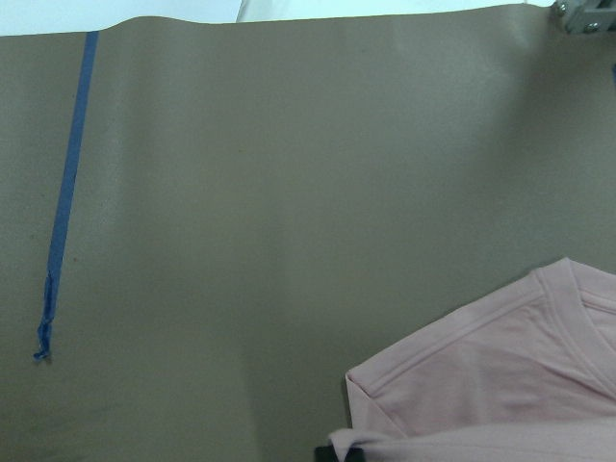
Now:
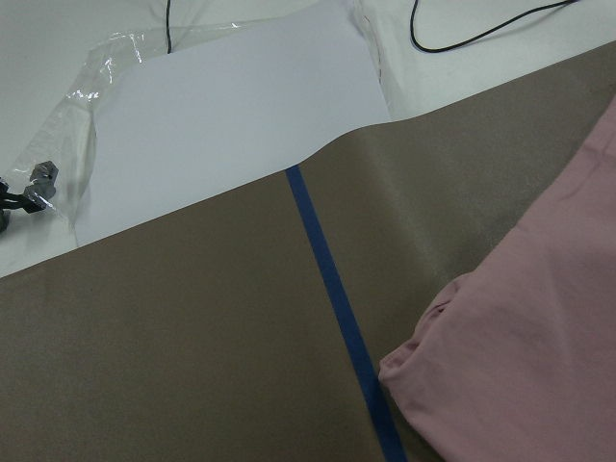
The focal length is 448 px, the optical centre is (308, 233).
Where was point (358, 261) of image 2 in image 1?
[101, 126]
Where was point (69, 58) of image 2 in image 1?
out of view
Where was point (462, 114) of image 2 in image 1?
[245, 34]
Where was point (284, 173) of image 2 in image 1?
[84, 35]
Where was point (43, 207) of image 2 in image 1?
out of view
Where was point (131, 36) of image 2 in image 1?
out of view
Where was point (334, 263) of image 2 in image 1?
[84, 121]
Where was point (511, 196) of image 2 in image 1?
[239, 115]
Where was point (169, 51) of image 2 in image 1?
out of view
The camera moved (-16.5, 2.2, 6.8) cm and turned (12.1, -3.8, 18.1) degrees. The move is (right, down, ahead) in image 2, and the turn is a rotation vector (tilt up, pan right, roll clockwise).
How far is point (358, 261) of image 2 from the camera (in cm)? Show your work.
Same point in image 1: (101, 126)
Lens distortion: small
Without the rotation = (101, 126) rotated by (-12.1, 3.8, -18.1) degrees = (131, 284)
Disparity in x = 131 - 358 = -227 px
Pixels from centre = 131 - 308 = -177 px
Depth = (focal length * move right - pixels from centre * move ahead) / disparity = (448 * (-16.5) - (-177) * 6.8) / (-227) = (-7392 - (-1203.6)) / (-227) = -6188.4 / (-227) = 27.3 cm
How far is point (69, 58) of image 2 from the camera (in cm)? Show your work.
Same point in image 1: out of view, so can't triangulate
Estimated depth: about 63.4 cm
